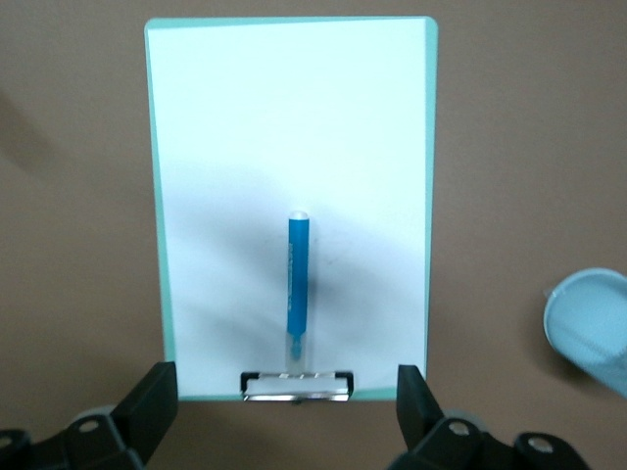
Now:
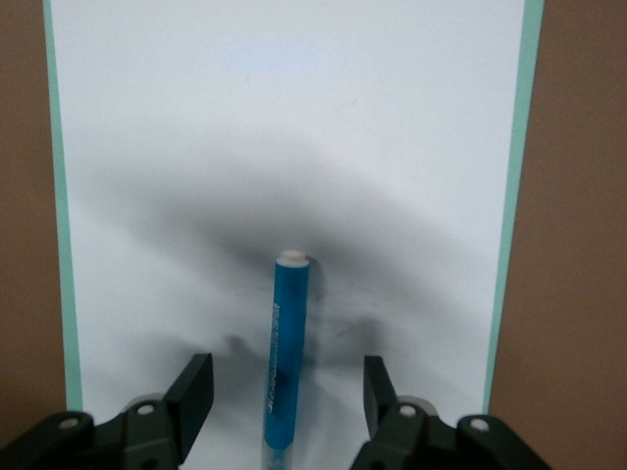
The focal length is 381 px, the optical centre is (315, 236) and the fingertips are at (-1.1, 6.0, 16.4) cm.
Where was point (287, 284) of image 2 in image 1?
[296, 230]
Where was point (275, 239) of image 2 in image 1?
[287, 204]
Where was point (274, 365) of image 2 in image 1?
[291, 282]
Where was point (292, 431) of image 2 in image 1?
[304, 322]
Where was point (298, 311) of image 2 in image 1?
[304, 248]
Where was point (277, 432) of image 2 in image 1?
[295, 323]
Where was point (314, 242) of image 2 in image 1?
[311, 205]
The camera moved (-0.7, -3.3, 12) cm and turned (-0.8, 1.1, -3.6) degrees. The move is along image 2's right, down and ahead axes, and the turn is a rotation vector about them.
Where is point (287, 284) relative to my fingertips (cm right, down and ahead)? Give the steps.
In image 1: (296, 230)
Lens distortion: small
With the camera's turn undone = (296, 230) rotated by (0.8, -1.1, 3.6) degrees = (289, 223)
Shift in y = 223 − 284 = -61 px
Pixels from centre = 223 − 236 = -13 px
Depth = (focal length × move down − pixels from centre × move ahead) ÷ shift = (381 × (-3.3) − (-13) × 12) ÷ (-61) = (-1257.3 − (-156)) ÷ (-61) = -1101.3 ÷ (-61) = 18.1 cm
Right of the camera = (x − centre x) × depth ÷ focal length = (287 − 315) × 18.1 ÷ 381 = -1.3 cm
Down from the camera = (y − centre y) × depth ÷ focal length = (284 − 236) × 18.1 ÷ 381 = 2.3 cm
From the fingertips = (right, down, depth) − fingertips = (-1.3, 2.3, 18.1) − (-1.1, 6.0, 16.4) = (-0.2, -3.7, 1.7) cm
Would closing now pinch that exact spot? no
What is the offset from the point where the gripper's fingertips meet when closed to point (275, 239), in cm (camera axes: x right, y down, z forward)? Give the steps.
In image 1: (287, 204)
Lens distortion: small
With the camera's turn undone = (287, 204) rotated by (0.8, -1.1, 3.6) degrees = (282, 197)
Shift in y = 197 − 239 = -42 px
Pixels from centre = 197 − 236 = -39 px
Depth = (focal length × move down − pixels from centre × move ahead) ÷ shift = (381 × (-3.3) − (-39) × 12) ÷ (-42) = (-1257.3 − (-468)) ÷ (-42) = -789.3 ÷ (-42) = 18.8 cm
Right of the camera = (x − centre x) × depth ÷ focal length = (275 − 315) × 18.8 ÷ 381 = -2.0 cm
Down from the camera = (y − centre y) × depth ÷ focal length = (239 − 236) × 18.8 ÷ 381 = 0.1 cm
From the fingertips = (right, down, depth) − fingertips = (-2.0, 0.1, 18.8) − (-1.1, 6.0, 16.4) = (-0.9, -5.9, 2.4) cm
Would closing now pinch that exact spot? no
